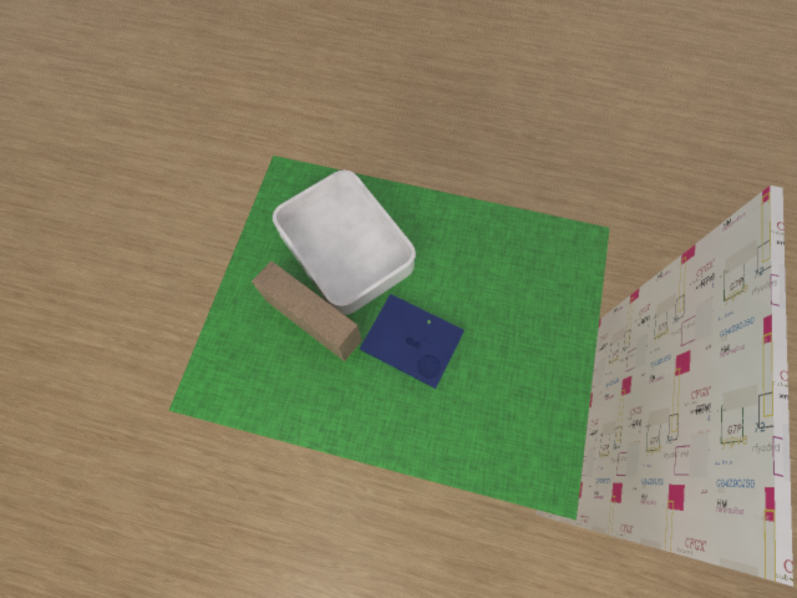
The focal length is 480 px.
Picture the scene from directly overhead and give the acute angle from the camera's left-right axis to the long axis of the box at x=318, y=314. 37 deg.
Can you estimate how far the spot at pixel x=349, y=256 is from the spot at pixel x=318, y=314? 18.8 centimetres.
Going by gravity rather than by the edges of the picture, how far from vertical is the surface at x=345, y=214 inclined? 90 deg.
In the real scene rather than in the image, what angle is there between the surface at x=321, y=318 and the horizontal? 0 deg.
